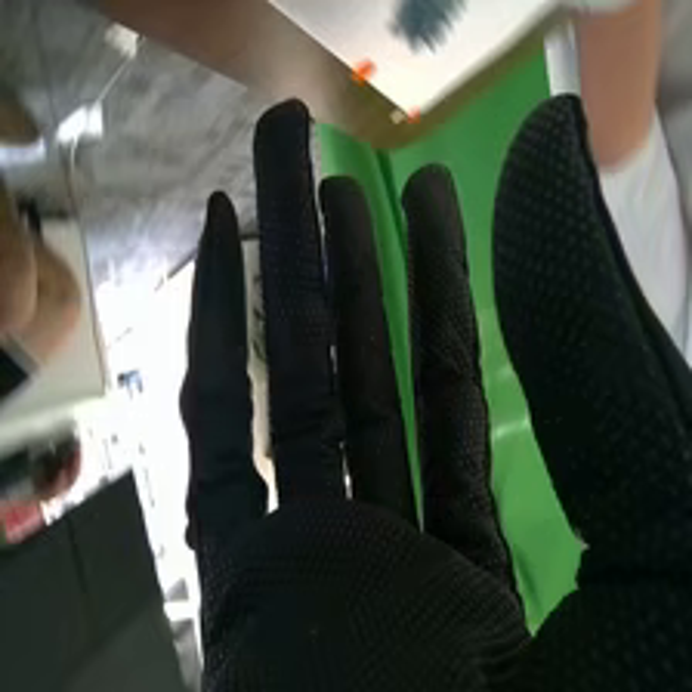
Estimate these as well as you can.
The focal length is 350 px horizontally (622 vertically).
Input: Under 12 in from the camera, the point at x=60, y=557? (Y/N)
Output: N
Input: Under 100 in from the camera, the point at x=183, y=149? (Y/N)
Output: Y
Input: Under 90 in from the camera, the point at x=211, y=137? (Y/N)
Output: Y
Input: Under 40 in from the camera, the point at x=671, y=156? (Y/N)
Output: Y
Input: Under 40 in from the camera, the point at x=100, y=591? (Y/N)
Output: Y
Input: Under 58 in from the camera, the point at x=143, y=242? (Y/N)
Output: N
